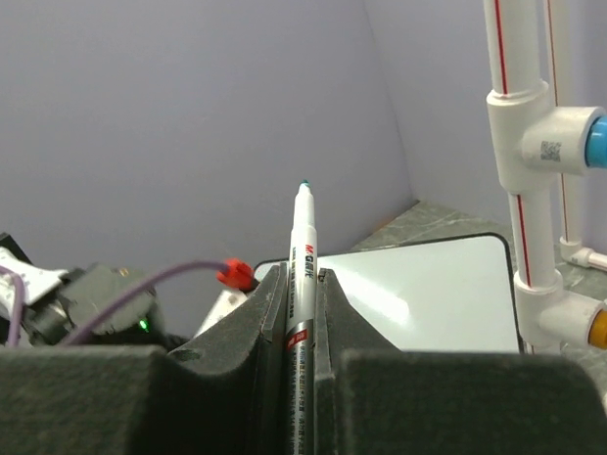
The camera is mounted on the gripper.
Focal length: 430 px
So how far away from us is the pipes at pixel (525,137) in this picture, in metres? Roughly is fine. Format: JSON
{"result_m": 0.24}
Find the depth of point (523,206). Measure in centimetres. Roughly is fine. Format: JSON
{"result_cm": 27}
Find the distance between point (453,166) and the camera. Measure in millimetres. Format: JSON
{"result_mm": 933}
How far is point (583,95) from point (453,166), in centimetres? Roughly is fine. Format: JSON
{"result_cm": 34}
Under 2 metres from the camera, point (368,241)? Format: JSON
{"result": true}
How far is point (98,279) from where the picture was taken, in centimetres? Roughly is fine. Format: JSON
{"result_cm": 31}
